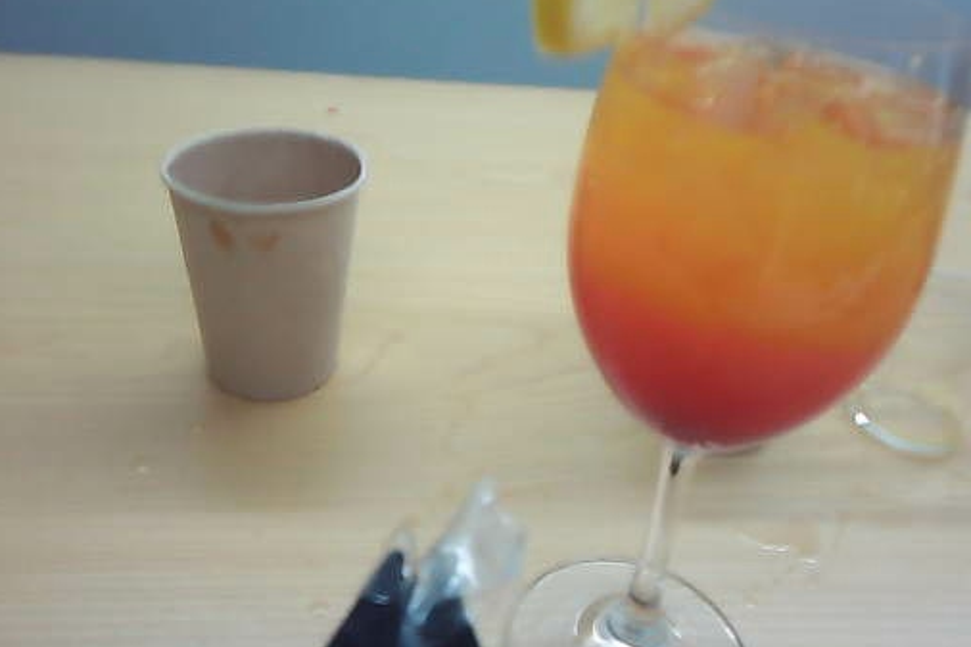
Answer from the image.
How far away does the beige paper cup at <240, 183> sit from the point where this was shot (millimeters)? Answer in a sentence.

From the viewpoint of this photo, the beige paper cup at <240, 183> is 361 mm away.

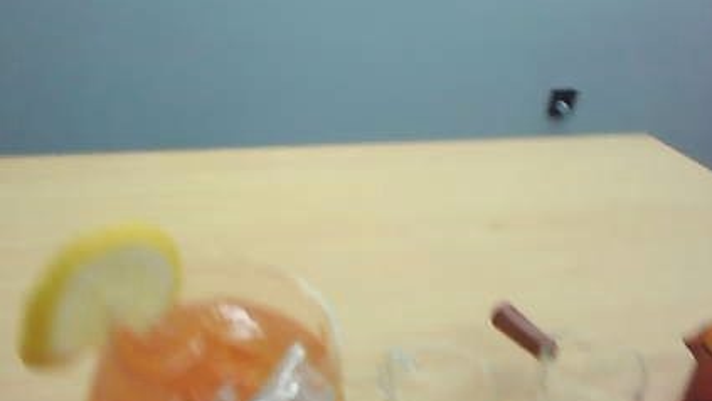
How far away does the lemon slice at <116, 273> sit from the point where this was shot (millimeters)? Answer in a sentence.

From the viewpoint of this photo, the lemon slice at <116, 273> is 205 mm away.

